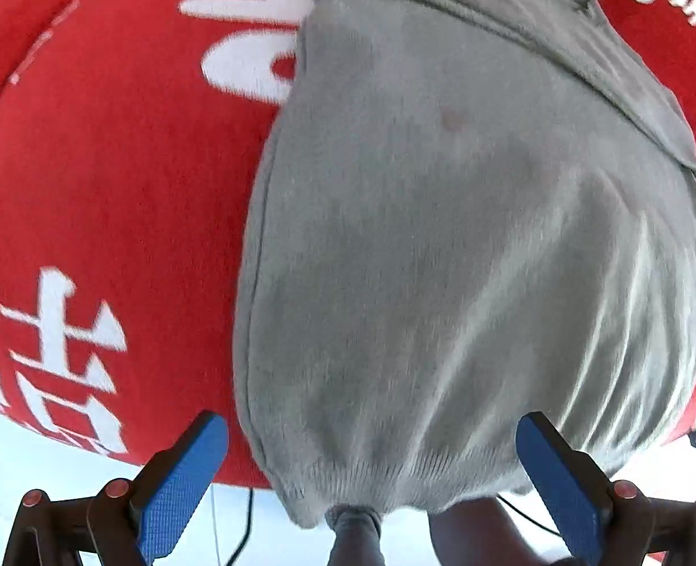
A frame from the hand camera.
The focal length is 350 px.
Distance between the surface at (95, 434) and the surface at (393, 23) please
[cm] Answer in JSON. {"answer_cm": 31.5}
Distance between the surface at (450, 115) and the surface at (330, 163) please
[cm] Answer in JSON. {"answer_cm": 7.3}
Distance between the surface at (509, 146) and the surface at (613, 106) please
[cm] Answer in JSON. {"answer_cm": 18.4}
distance from camera to the surface at (509, 146) (cm)? Answer in JSON. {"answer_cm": 17.1}
